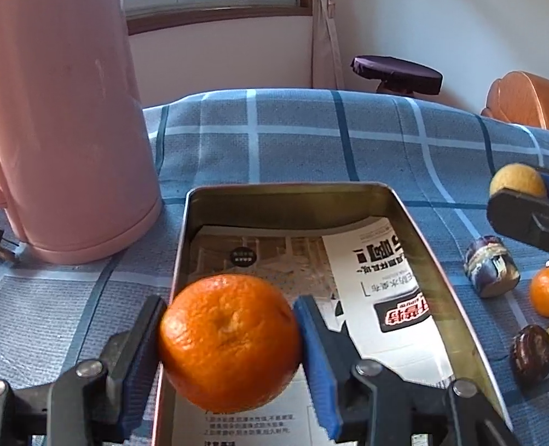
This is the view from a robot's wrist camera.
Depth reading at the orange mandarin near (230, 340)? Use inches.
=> 3.5 inches
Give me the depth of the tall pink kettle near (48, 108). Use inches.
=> 6.7 inches
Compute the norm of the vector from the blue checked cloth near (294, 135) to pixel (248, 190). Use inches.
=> 6.0 inches
